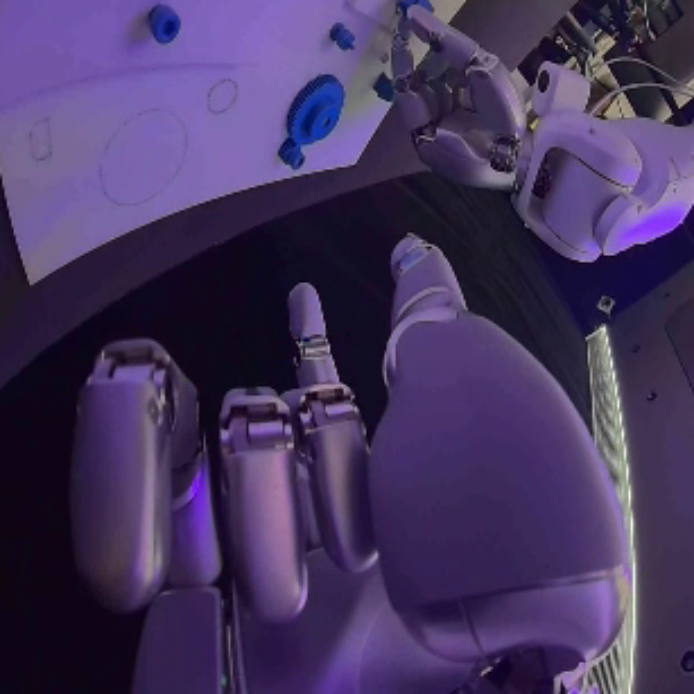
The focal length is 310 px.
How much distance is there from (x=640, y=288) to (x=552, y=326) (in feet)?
3.239

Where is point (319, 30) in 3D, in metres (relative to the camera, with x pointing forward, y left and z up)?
(0.185, 0.027, 0.191)

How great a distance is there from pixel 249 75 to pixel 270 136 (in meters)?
0.069

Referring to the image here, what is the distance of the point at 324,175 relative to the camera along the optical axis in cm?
39.6

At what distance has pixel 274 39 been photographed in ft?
0.545

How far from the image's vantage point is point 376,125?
0.368 meters

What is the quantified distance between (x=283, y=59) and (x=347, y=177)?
0.888ft

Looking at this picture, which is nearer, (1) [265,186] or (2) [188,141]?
(2) [188,141]

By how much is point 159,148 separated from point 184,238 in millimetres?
112

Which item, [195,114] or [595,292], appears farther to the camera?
[595,292]

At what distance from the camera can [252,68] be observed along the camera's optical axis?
0.578 ft

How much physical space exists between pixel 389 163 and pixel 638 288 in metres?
2.611

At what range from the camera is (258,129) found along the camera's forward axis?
231 millimetres

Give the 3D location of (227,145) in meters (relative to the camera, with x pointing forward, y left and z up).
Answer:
(0.219, 0.099, 0.129)

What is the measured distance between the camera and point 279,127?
0.247m

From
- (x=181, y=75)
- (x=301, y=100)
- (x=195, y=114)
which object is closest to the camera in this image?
(x=181, y=75)

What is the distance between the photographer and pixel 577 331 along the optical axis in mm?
2146

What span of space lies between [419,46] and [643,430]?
1903mm

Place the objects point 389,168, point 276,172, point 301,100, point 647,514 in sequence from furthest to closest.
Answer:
point 647,514, point 389,168, point 276,172, point 301,100

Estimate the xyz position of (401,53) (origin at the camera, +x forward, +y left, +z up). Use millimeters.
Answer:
(223, -42, 212)

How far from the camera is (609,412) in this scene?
147.8 centimetres

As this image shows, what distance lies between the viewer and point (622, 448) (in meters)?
1.222

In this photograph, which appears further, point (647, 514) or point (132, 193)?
point (647, 514)
